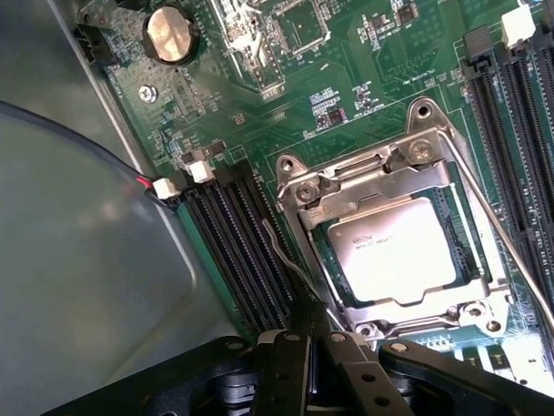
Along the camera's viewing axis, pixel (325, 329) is 127 mm out.
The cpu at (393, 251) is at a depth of 144 mm.
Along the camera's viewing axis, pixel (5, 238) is 109 mm out.
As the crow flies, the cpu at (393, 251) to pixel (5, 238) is 135 mm.
